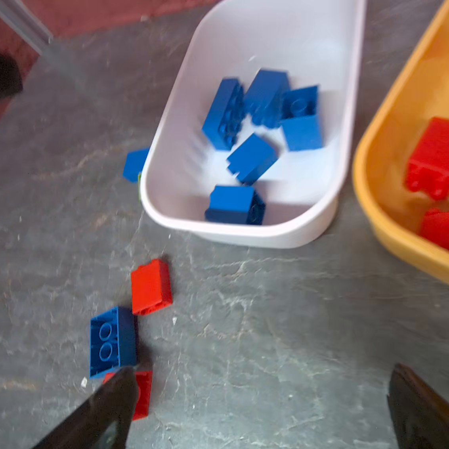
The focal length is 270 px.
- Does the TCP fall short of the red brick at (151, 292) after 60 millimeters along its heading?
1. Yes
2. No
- 1.
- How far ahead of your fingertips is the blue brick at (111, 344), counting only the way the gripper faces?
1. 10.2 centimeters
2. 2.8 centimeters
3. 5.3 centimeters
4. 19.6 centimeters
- 1.
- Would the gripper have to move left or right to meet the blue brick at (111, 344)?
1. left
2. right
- 1.
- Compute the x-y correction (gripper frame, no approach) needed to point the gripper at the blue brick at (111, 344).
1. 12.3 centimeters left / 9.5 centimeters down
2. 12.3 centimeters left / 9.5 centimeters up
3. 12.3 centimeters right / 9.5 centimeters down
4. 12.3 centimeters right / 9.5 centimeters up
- 1.
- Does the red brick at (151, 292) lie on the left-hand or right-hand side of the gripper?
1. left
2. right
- 1.
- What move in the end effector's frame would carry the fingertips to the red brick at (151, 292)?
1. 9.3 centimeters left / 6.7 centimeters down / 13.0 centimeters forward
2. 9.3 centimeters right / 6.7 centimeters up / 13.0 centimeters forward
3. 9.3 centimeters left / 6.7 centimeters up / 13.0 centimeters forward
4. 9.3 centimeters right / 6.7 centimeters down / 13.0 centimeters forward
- 1.
